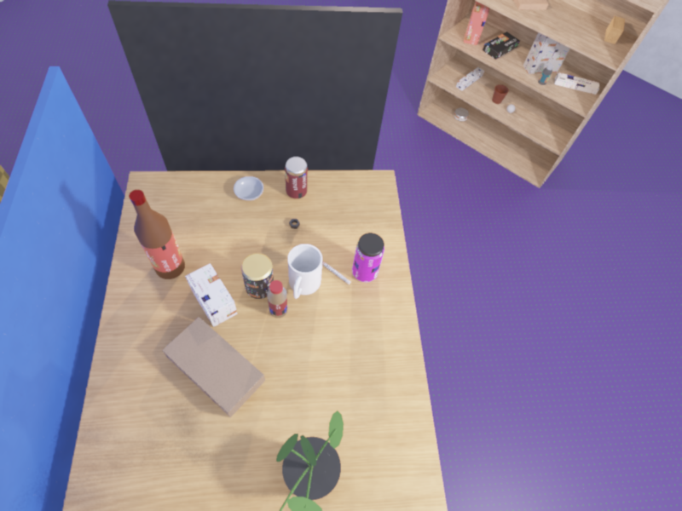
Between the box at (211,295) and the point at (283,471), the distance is 0.43 m.
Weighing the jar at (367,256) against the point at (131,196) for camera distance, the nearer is the point at (131,196).
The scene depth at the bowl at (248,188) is 1.40 m.
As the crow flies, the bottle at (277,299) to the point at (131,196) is 0.38 m.
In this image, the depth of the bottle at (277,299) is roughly 1.13 m.
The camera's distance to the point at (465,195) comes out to 2.67 m.
